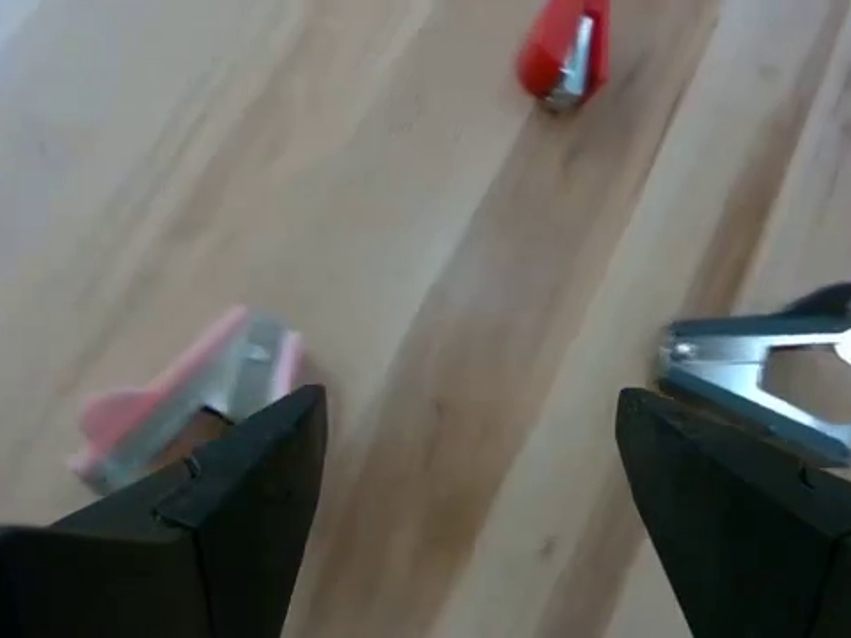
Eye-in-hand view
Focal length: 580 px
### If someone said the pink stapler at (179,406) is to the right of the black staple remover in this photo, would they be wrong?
yes

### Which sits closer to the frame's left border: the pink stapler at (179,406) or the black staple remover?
the pink stapler

